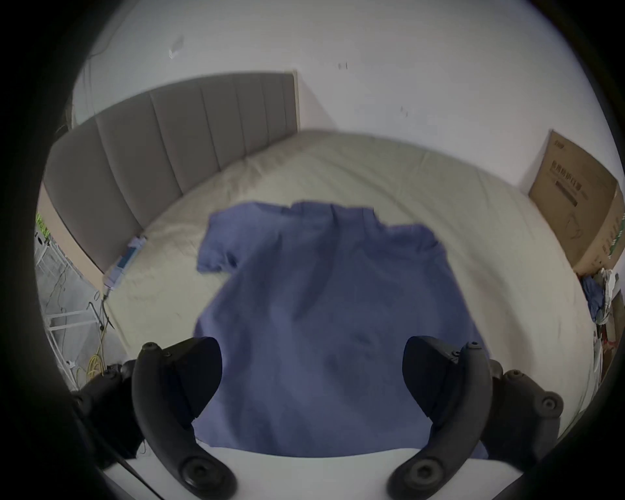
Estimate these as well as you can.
1. For this photo, is the point at x=322, y=165 or the point at x=436, y=344 closer to the camera?
point at x=436, y=344
2. In this image, is the point at x=167, y=339 over 9 cm away from the camera? (Y/N)
Y
3. Need depth of the point at x=165, y=212 from the camera. Give it in centimetres. Number only.
39.9
4. Give the depth of the point at x=149, y=249 relative to the camera. Give it in centimetres. Number only.
30.6
5. Find the depth of the point at x=391, y=398. Give it in centimetres. Number only.
14.1
6. Please tell me the depth of the point at x=462, y=157 as seen from the camera. Give it in centimetres. Number only.
69.5
7. Find the real distance, not the image one, between the point at x=167, y=339 and the point at x=436, y=344. Give it in centimetres. Number only.
29.6
